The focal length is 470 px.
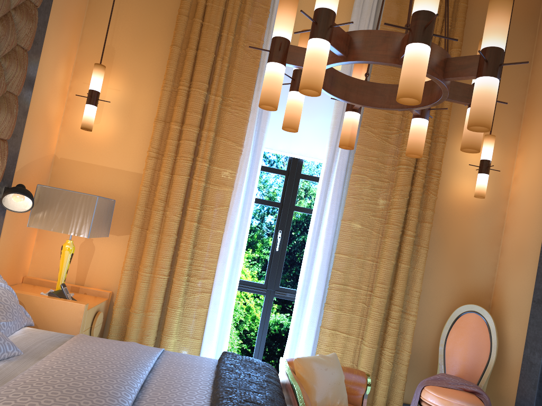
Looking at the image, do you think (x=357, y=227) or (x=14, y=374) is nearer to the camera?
(x=14, y=374)

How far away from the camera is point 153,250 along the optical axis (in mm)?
3712

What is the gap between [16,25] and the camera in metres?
2.81

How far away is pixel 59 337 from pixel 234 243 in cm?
151

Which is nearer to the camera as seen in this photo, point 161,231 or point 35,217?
point 35,217

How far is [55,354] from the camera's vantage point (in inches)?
92.8

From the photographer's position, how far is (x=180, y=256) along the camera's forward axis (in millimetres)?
3722

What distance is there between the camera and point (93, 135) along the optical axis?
3.92 meters

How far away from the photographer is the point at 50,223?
3185 mm

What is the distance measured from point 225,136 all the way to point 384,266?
1.67 m

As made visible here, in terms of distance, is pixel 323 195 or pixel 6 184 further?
pixel 323 195

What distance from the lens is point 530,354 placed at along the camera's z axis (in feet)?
11.2

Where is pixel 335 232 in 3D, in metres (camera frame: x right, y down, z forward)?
(0.54, 0.17, 3.97)

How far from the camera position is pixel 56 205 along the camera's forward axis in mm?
3202

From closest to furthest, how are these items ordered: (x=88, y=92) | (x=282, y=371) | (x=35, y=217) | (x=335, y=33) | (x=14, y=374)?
(x=335, y=33)
(x=14, y=374)
(x=282, y=371)
(x=35, y=217)
(x=88, y=92)

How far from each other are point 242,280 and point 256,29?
216cm

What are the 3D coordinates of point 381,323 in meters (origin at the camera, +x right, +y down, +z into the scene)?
(0.90, 0.90, 3.81)

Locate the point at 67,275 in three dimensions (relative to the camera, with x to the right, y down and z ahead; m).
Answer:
(-1.67, 0.52, 3.86)

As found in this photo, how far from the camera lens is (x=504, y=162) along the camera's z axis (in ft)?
13.7

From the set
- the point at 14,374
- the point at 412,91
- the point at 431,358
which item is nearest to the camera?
the point at 412,91

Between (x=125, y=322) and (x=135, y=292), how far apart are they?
265mm

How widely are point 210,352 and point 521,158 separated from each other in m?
3.12

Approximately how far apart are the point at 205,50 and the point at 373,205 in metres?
1.87
